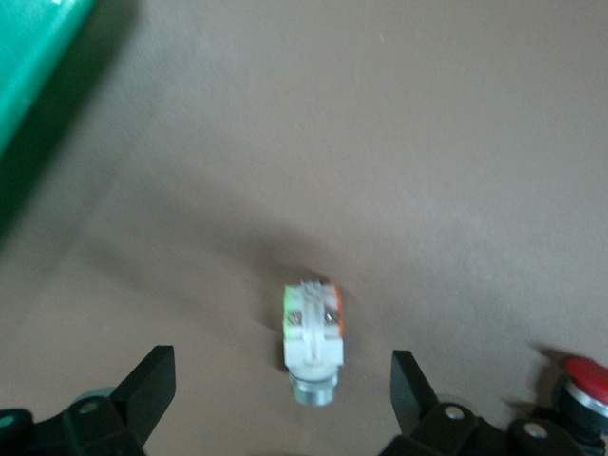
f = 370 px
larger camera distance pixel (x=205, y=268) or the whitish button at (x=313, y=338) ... Pixel (x=205, y=268).
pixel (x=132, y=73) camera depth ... 19.4 cm.
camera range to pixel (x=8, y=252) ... 21.1 cm.
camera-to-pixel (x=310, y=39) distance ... 19.3 cm.
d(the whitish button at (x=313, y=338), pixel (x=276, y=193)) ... 8.1 cm.
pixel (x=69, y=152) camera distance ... 20.1 cm.
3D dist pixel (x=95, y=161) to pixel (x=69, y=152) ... 1.4 cm.
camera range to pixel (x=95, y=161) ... 20.2 cm.
